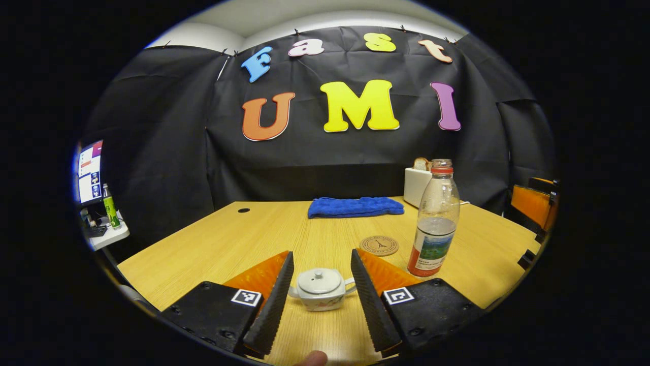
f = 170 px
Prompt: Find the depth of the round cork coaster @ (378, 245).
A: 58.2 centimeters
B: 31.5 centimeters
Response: B

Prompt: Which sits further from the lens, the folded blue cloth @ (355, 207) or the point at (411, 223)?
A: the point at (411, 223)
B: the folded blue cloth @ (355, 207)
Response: B

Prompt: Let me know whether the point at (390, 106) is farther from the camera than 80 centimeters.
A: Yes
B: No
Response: B

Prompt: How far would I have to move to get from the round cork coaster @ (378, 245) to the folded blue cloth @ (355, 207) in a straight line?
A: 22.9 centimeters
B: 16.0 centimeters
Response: A

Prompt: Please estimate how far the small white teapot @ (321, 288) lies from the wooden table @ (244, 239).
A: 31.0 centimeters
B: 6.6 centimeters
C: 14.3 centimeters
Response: A

